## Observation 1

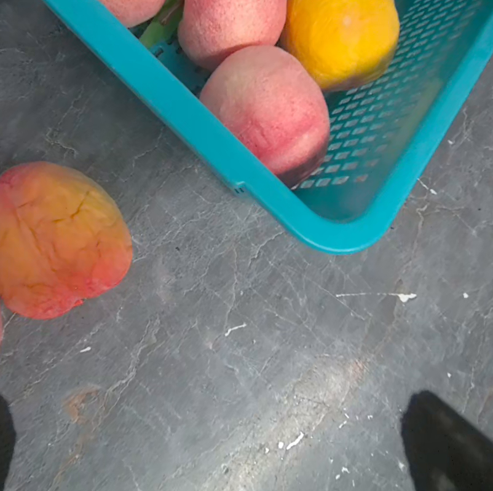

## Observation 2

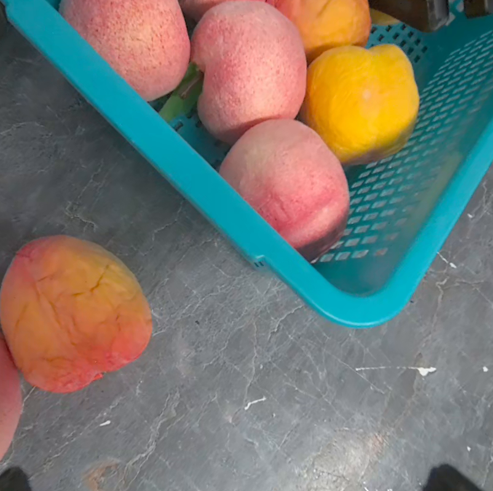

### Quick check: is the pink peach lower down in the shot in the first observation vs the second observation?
No.

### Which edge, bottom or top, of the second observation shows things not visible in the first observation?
Top.

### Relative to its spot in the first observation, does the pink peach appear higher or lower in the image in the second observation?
Lower.

